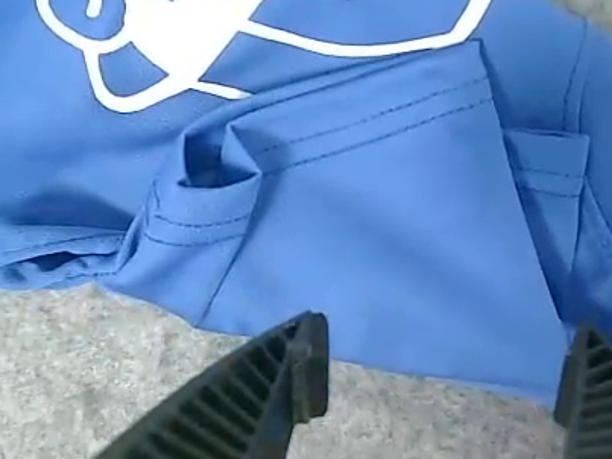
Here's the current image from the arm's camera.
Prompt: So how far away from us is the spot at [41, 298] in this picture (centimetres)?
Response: 22.3 centimetres

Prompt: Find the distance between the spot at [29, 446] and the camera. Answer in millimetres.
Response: 237 millimetres

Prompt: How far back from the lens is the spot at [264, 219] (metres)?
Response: 0.203 metres

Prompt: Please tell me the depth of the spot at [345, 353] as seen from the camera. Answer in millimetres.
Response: 208 millimetres

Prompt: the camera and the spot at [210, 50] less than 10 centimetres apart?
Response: No

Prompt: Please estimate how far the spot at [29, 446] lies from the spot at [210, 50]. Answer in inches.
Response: 5.6 inches

